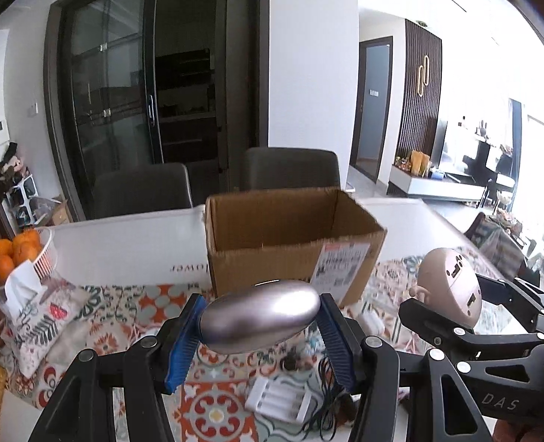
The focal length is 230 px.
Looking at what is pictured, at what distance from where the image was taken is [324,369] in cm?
26.3

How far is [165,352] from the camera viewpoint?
0.061 meters

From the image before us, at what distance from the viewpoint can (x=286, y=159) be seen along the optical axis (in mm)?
828

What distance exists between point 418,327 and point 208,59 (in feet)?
11.764

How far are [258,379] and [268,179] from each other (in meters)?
0.685

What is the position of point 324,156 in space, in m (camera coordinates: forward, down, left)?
(0.842, -0.248, -0.201)

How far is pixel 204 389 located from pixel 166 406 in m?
0.060

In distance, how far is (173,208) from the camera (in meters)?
0.666

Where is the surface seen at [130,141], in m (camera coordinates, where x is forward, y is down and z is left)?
(1.305, -0.573, 0.966)

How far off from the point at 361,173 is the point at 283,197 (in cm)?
334.3

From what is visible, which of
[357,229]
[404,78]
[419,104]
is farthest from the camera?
[419,104]

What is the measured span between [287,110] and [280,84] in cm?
17.3

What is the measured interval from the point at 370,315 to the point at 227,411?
23.9 centimetres

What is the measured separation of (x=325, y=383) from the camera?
244mm

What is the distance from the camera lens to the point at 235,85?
135.7cm

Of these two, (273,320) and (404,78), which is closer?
(273,320)

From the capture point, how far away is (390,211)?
67.2cm

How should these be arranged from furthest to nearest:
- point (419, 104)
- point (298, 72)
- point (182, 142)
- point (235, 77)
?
point (182, 142), point (419, 104), point (235, 77), point (298, 72)

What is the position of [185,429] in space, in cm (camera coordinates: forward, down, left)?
(17.6, 25.2, 10.2)

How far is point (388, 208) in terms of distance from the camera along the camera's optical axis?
0.698m

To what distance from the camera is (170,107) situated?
283.1 cm

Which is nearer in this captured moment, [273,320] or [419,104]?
[273,320]

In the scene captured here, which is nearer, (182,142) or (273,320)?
(273,320)
